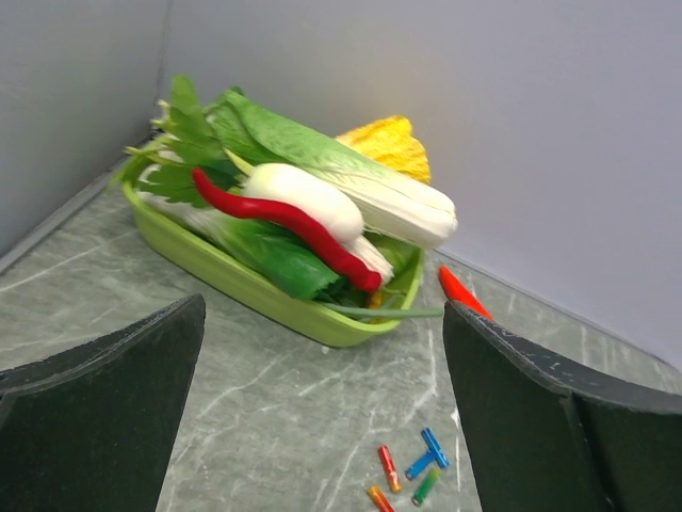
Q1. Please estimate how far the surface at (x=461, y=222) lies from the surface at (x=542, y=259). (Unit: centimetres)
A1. Looks like 15.9 centimetres.

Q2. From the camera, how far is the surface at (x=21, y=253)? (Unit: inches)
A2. Depth: 16.6 inches.

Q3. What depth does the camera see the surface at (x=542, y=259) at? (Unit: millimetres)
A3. The surface at (x=542, y=259) sits about 714 millimetres away.

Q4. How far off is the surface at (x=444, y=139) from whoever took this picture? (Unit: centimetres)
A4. Maybe 61.3 centimetres.

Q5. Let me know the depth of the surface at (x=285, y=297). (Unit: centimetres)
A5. About 42.5 centimetres.

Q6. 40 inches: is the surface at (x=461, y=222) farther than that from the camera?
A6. No.

